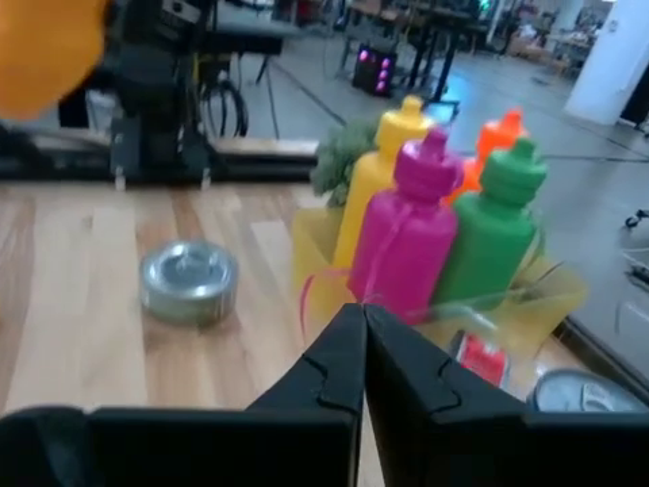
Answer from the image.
Between the silver can located at (x=188, y=282) and point (x=641, y=295), the distance is 105.4 in.
The distance separating point (x=417, y=261) and point (x=275, y=184) is roughly 14.2 in.
The z-distance from the camera to the silver can located at (x=188, y=282) is 14.8 in.
By my estimate, point (x=275, y=184) is 25.5 in from the camera.
Point (x=267, y=294) sits 17.2 in from the camera.
The estimated depth of point (x=517, y=167) from the camera is 13.1 in.
The segment joining point (x=403, y=448) and point (x=517, y=167) has a length of 12.2 in.
Between point (x=641, y=295) and point (x=273, y=114), the lens is nearest to point (x=641, y=295).
